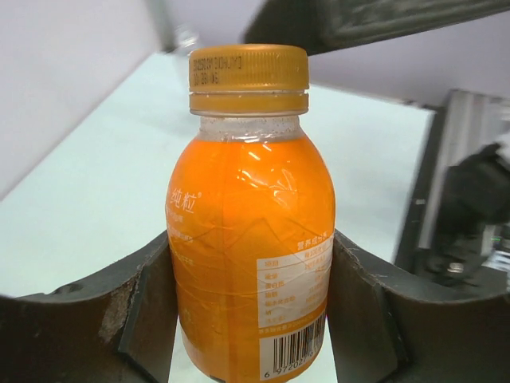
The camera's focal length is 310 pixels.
**The orange cap @ <249, 68>, length end to end, in m? Just the number.**
0.037

**Teleop here, how wide is the orange cap @ <249, 68> so I can set the jaws, in m? Just the number.**
0.019

**What's the range from the camera to the bottle @ <250, 239>, in m? Just the number.**
0.090

**Work out how far the orange cap @ <249, 68> is from the camera's viewpoint. [m] Just the number.**
0.086

